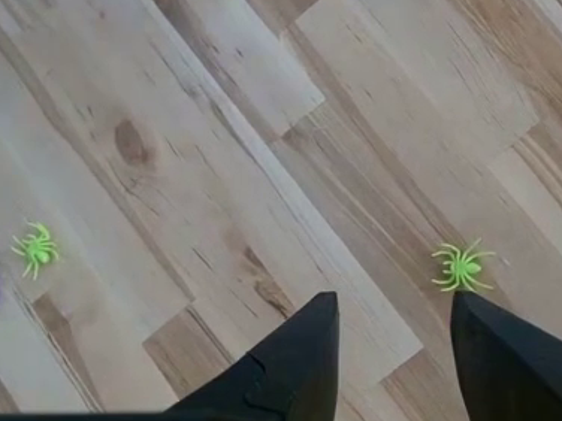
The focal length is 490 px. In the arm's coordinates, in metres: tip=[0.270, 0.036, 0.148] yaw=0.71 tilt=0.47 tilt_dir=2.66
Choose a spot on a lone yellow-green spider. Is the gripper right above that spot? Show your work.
Lone yellow-green spider: at (464, 264)
Spot straight below the gripper: (427, 284)
Error right in the picture: about 0.020 m
Error up in the picture: about 0.011 m
Picture right, in the arm's axes = (cos(yaw), sin(yaw)) = (cos(0.71), sin(0.71)) = (0.758, 0.652)
Picture up, in the arm's axes = (-sin(yaw), cos(yaw)) = (-0.652, 0.758)
Move = error right * picture right + error up * picture up = 0.020 * (0.758, 0.652) + 0.011 * (-0.652, 0.758) = (0.008, 0.021) m
Target = tip + move = (0.270, 0.036) + (0.008, 0.021) = (0.278, 0.057) m
Distance to move = sqrt(0.008^2 + 0.021^2) = 0.022 m
Lined up (within 0.02 m)? 0.022 >= 0.02, so no
